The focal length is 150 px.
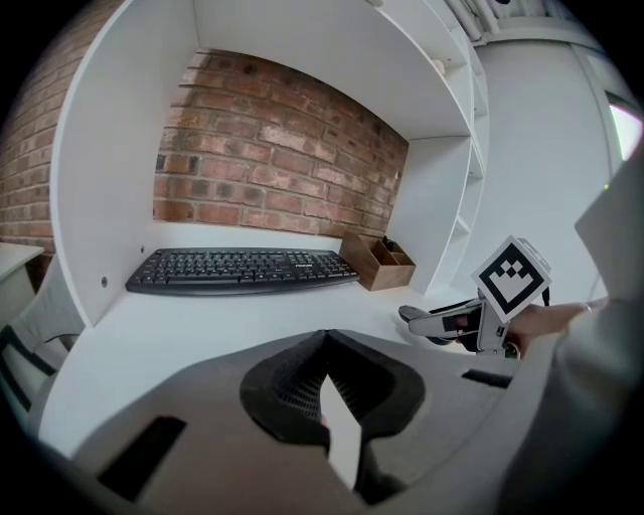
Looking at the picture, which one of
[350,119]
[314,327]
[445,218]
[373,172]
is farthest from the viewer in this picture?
[373,172]

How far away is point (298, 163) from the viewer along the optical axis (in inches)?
15.70

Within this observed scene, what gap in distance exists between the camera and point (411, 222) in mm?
465

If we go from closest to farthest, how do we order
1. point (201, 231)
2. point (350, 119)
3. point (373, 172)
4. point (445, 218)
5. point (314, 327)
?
point (314, 327), point (201, 231), point (445, 218), point (350, 119), point (373, 172)

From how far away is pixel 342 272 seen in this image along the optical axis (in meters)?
0.331

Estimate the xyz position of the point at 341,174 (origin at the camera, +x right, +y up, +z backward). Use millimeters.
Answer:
(61, 273, -473)

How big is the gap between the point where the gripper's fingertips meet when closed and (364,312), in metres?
0.192

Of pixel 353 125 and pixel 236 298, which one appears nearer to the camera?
pixel 236 298

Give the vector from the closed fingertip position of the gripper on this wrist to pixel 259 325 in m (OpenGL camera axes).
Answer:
(-0.097, -0.043, -0.080)

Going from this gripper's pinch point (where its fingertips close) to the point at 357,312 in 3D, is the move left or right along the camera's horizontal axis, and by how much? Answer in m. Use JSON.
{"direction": "right", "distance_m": 0.056}

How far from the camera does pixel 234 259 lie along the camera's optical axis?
280mm

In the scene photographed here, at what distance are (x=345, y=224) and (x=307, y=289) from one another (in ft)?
1.090

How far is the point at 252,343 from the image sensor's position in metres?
0.160

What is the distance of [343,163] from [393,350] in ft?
1.746

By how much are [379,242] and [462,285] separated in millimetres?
464

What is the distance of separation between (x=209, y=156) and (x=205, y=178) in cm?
5.7

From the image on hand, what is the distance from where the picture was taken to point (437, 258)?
38.6 cm

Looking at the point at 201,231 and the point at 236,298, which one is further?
the point at 201,231

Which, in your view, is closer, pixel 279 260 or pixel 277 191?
pixel 279 260

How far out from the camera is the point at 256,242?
14.19 inches

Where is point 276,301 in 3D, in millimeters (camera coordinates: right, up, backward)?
(-80, -78, -247)

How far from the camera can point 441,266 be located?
0.588 metres

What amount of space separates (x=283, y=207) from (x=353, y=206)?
0.857 ft

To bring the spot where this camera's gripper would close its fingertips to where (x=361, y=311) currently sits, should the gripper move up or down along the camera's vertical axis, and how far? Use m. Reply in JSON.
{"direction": "down", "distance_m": 0.054}

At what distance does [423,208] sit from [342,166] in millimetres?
297

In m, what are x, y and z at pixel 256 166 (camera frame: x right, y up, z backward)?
(-0.179, 0.237, -0.352)

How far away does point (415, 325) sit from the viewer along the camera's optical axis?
7.56 inches
